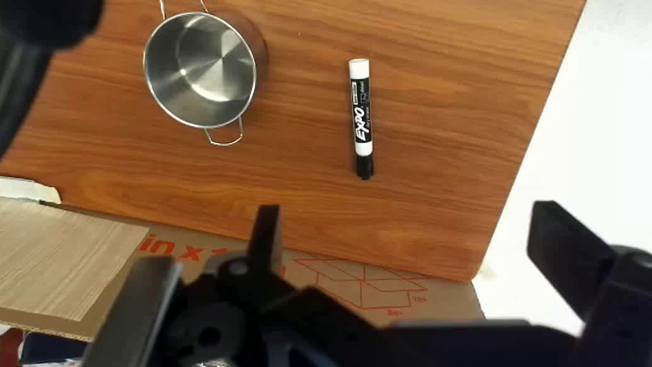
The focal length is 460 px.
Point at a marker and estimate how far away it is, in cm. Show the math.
Position in the image: (359, 64)
Endpoints: (358, 58), (365, 179)
Span in pixels = sqrt((365 - 358)^2 + (179 - 58)^2) = 121 px
Actual span ≈ 12.1 cm
Distance = focal length * actual span / span in pixels = 460 * 12.1 / 121 = 46.0 cm
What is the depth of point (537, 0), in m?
0.401
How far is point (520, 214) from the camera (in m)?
0.494
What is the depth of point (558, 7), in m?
0.402
